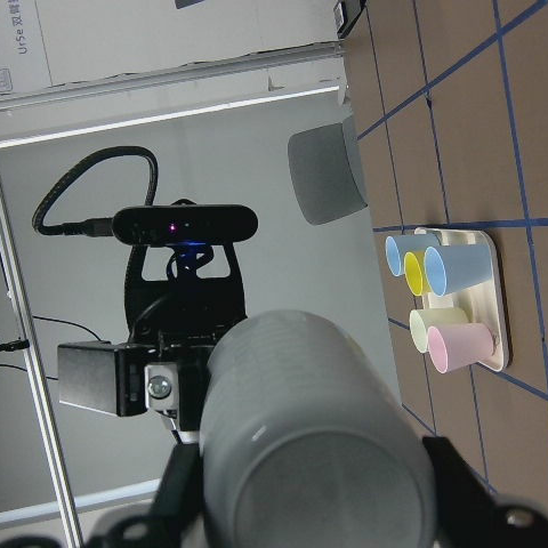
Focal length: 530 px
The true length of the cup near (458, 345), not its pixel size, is 3.9in.
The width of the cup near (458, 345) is 2.6in.
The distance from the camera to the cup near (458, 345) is 32.1in.
